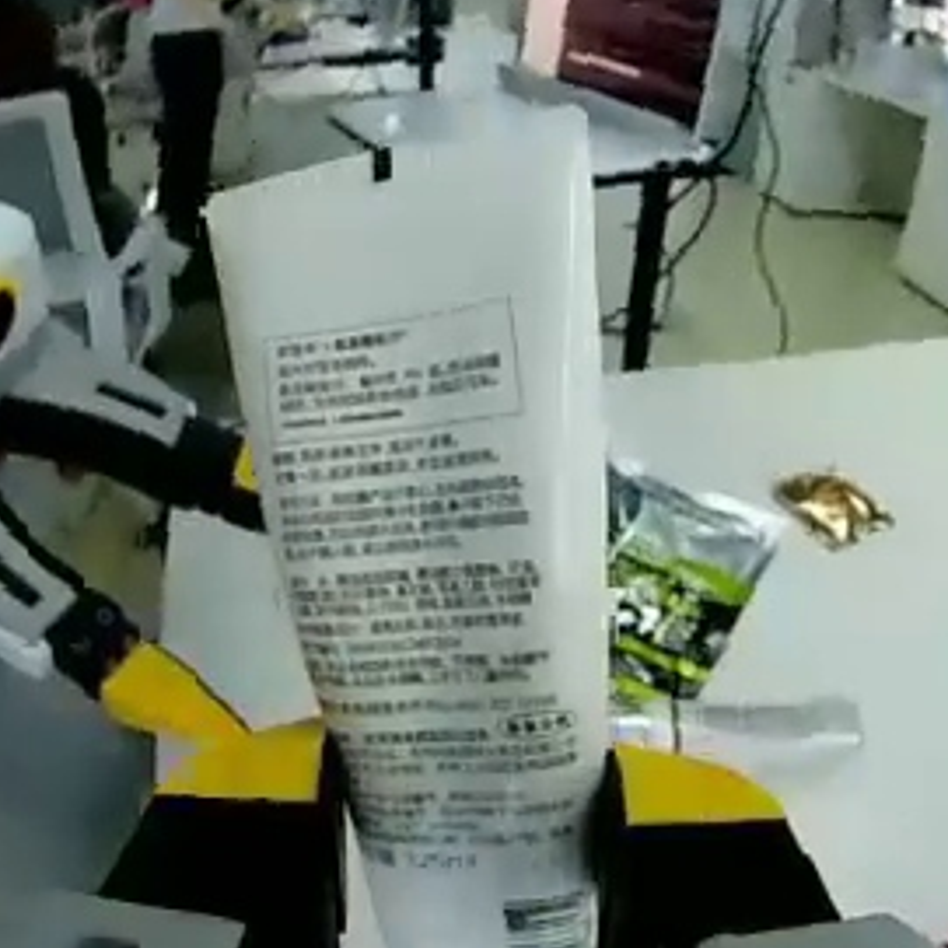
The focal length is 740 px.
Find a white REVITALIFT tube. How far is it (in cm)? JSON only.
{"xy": [407, 309], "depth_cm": 9.1}
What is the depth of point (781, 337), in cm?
217.3
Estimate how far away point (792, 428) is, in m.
0.477
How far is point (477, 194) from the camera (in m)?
0.091
